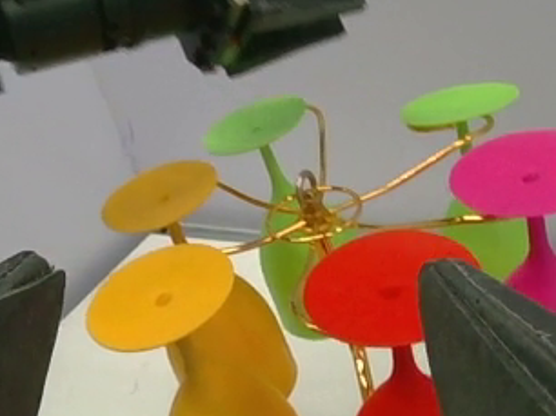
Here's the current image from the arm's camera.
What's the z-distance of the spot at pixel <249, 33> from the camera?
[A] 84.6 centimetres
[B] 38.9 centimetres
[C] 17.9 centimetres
B
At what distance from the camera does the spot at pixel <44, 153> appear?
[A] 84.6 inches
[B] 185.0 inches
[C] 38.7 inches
C
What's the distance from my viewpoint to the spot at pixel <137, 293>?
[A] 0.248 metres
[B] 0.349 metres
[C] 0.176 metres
B
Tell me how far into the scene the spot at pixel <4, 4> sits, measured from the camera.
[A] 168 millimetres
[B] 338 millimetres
B
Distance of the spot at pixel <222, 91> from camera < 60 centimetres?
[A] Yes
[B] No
B
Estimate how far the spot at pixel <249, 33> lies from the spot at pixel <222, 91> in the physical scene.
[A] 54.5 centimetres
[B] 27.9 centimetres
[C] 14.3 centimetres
A
